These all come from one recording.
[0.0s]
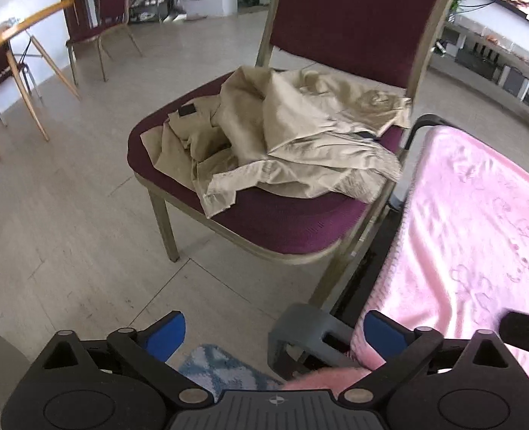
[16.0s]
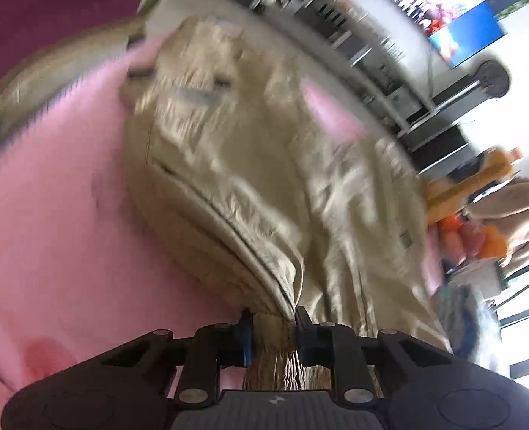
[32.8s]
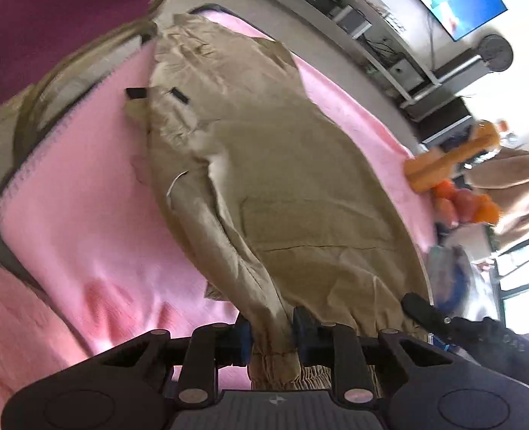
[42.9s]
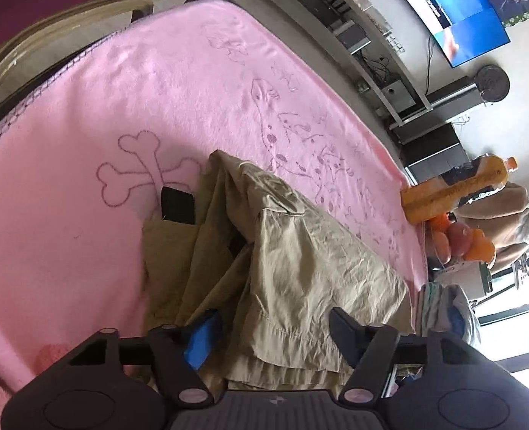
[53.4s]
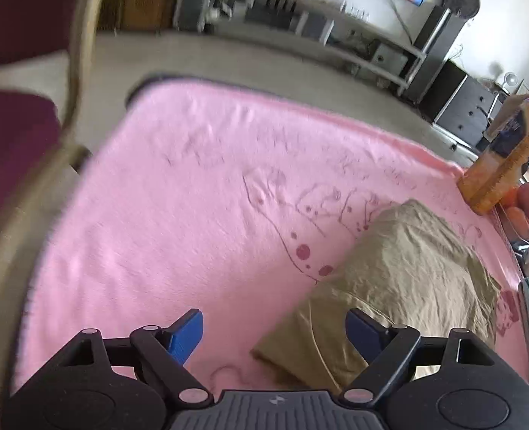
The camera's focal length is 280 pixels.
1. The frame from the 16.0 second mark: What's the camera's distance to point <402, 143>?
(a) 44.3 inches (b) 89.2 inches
b
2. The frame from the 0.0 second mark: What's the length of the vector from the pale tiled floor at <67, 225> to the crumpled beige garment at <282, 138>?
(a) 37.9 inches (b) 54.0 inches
a
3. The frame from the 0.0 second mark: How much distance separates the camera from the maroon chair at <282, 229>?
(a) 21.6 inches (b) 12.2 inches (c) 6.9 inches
b
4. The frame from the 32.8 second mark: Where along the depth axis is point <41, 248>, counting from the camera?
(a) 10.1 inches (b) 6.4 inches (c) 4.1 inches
b
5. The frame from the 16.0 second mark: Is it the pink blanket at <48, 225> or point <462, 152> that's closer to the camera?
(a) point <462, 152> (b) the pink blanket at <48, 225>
b
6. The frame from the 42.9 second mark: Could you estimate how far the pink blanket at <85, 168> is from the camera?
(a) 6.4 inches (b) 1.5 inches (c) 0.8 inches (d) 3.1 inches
a
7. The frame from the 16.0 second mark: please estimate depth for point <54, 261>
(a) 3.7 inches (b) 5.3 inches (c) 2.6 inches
b
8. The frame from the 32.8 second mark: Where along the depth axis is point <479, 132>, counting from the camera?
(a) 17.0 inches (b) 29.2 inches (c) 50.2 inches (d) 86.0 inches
a
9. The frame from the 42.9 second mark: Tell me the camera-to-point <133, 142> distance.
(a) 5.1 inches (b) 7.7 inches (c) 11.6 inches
b
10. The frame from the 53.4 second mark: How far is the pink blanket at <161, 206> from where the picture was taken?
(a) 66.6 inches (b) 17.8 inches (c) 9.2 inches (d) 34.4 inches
c
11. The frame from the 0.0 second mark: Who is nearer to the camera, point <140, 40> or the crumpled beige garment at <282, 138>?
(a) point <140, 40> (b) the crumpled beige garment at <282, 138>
b
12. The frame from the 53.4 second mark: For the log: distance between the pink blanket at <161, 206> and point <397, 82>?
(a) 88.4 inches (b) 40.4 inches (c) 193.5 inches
a
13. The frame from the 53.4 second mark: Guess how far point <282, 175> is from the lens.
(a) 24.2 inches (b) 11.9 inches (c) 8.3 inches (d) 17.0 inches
b
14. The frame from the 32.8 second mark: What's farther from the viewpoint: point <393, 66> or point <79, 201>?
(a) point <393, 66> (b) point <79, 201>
a
